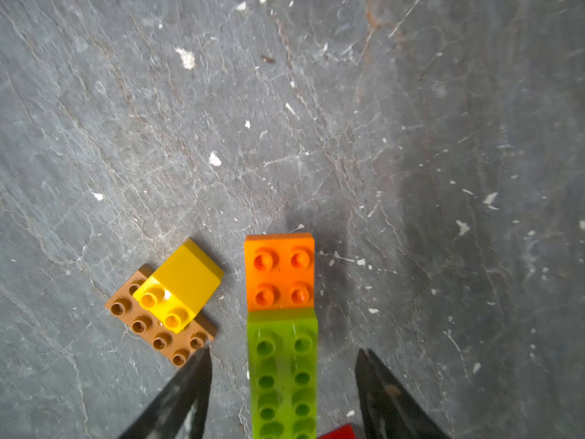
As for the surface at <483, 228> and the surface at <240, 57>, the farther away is the surface at <483, 228>.
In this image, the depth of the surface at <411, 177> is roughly 6 in.
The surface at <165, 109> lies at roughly 5 in from the camera.
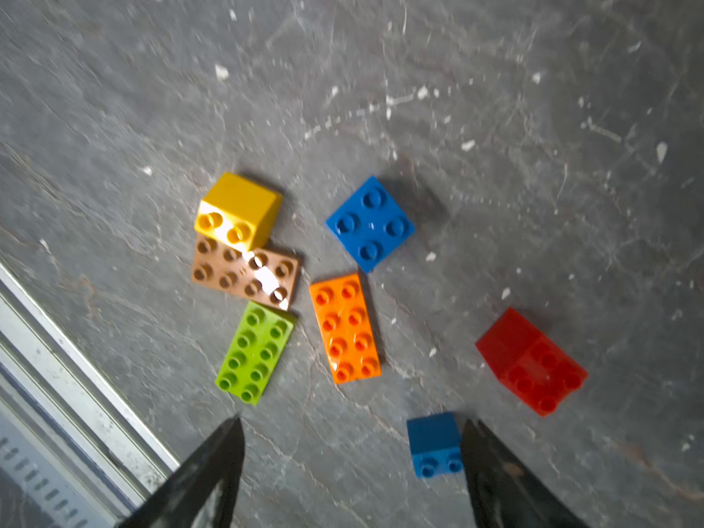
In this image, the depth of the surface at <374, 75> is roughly 6 in.
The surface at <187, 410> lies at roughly 9 in from the camera.
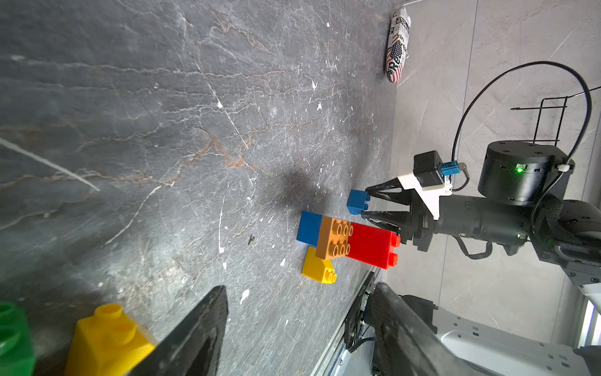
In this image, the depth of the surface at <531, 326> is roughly 23 in.
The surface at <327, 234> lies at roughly 7 in from the camera.
